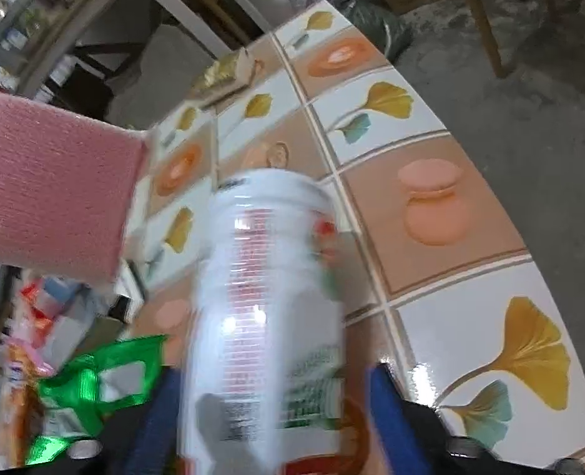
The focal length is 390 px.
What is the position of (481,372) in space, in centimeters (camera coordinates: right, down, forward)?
(7.8, 5.3, 13.5)

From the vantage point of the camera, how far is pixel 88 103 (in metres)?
1.699

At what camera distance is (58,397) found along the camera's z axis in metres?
0.219

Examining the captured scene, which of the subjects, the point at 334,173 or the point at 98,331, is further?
the point at 98,331

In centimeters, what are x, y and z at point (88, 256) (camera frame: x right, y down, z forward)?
(-10.2, 0.7, 17.3)

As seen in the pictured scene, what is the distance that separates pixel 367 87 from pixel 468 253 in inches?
6.44

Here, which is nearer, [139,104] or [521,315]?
[521,315]

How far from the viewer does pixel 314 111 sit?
0.292 m

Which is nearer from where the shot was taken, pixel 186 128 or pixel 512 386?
pixel 512 386

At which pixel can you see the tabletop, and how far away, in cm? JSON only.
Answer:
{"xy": [452, 306], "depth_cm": 15.7}

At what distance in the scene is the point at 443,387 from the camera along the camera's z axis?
0.138 m

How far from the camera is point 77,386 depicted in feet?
0.707

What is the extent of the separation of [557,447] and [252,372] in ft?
0.404

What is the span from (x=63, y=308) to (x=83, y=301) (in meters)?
0.045

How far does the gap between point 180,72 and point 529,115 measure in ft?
3.894

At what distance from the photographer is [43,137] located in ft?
0.514

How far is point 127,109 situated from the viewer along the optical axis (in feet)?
4.217

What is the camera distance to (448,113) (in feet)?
2.735
